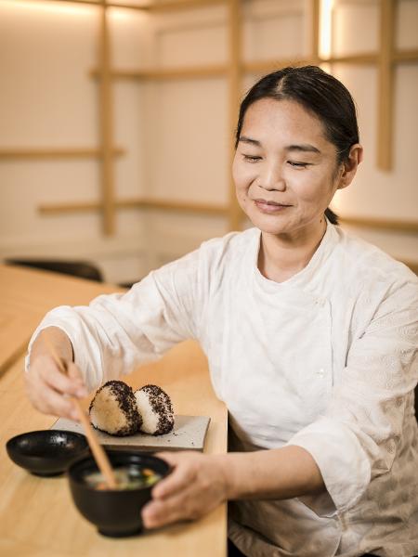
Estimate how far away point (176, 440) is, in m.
1.468
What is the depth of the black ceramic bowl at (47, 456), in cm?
132.5
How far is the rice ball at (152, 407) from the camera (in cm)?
148.0
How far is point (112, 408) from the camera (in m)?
1.476
